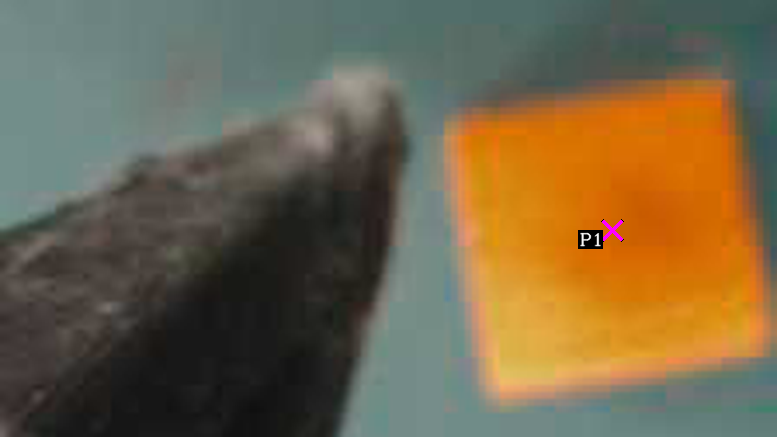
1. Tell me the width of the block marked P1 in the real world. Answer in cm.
3cm
